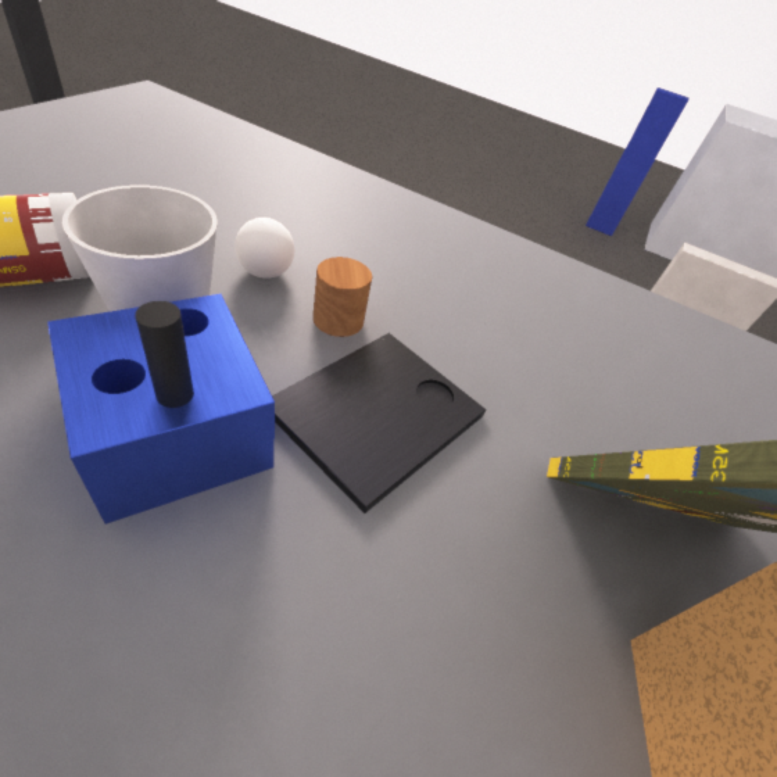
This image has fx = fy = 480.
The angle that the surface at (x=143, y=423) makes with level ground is 0 degrees.
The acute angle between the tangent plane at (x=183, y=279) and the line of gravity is 9 degrees.
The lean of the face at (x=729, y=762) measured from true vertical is 0 degrees.
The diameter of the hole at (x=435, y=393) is 1 inch.
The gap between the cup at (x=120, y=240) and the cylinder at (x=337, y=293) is 3 inches.
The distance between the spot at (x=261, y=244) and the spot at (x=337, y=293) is 3 inches.
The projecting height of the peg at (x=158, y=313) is 2 inches.
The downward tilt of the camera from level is 46 degrees.
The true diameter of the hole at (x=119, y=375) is 1 inch.
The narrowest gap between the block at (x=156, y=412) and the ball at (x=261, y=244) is 4 inches.
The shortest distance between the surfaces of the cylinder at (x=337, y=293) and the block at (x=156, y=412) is 3 inches.
